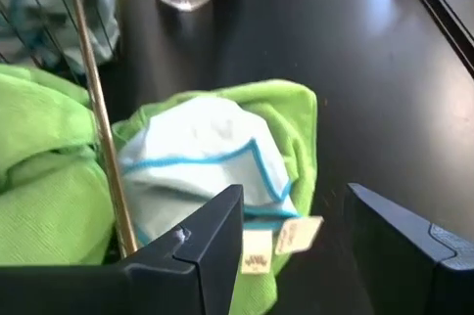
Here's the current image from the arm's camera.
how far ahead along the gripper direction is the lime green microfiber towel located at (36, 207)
Approx. 7.8 centimeters.
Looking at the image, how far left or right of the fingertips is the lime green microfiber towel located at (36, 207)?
Left: 16.0 centimeters.
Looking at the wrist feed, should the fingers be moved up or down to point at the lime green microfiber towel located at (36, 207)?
Down.
